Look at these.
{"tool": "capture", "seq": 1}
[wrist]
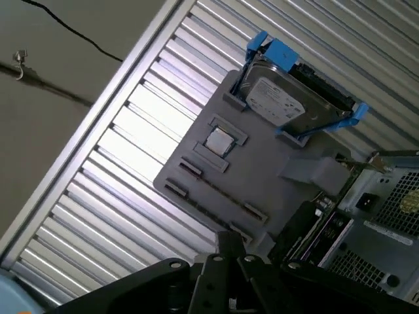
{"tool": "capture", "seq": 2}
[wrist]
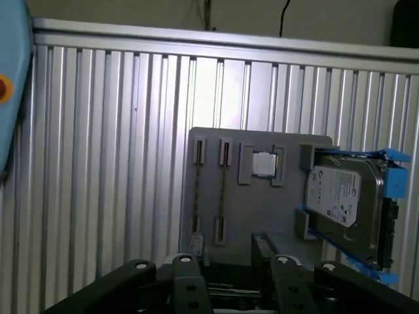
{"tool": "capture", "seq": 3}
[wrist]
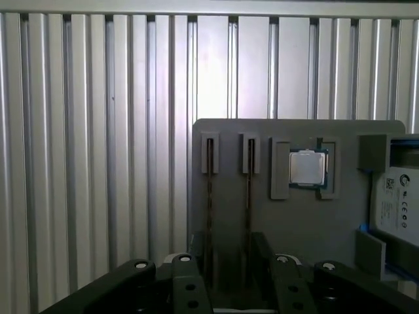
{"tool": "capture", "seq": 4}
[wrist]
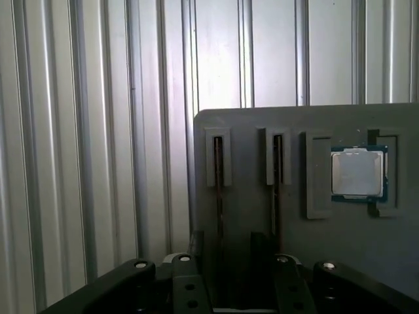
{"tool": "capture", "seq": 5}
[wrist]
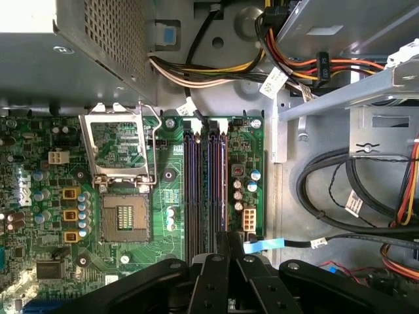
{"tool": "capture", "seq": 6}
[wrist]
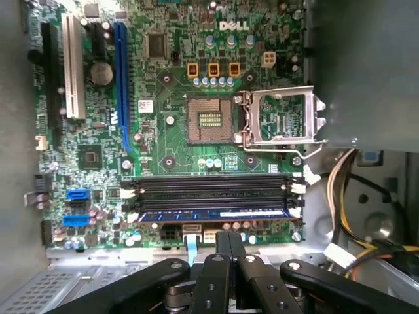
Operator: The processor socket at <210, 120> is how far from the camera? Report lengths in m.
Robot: 0.236 m
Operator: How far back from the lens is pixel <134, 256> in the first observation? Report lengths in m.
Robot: 0.378 m
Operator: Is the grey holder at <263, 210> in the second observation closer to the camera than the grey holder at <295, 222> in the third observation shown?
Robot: no
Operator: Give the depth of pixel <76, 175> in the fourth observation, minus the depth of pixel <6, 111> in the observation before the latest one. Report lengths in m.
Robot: -0.030 m
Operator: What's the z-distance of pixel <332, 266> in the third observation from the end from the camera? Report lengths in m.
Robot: 0.108 m
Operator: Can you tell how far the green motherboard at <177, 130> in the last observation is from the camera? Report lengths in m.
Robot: 0.237 m
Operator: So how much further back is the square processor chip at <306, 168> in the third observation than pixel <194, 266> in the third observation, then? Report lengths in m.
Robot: 0.133 m
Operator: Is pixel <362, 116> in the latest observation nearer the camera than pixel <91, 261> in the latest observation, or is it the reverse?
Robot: pixel <362, 116> in the latest observation
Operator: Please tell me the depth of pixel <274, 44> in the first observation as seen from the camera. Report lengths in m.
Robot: 0.218 m
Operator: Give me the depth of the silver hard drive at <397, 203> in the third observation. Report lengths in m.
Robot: 0.212 m
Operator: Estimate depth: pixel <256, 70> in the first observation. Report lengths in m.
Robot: 0.246 m
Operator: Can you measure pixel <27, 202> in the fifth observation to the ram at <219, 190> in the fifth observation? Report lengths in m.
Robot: 0.164 m
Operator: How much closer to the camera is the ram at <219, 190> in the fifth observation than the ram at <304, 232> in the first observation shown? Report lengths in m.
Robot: 0.088 m
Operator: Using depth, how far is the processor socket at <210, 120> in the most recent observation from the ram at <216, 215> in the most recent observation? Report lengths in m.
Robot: 0.084 m
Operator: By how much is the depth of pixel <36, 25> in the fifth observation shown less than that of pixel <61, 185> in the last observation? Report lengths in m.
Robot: 0.165 m
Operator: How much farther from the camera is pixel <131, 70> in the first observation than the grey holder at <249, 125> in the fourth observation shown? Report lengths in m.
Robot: 0.205 m
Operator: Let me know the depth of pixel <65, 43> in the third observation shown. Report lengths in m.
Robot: 0.246 m
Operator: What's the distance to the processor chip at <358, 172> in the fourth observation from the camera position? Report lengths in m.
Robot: 0.167 m
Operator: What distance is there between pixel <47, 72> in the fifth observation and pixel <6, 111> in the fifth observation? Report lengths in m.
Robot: 0.142 m
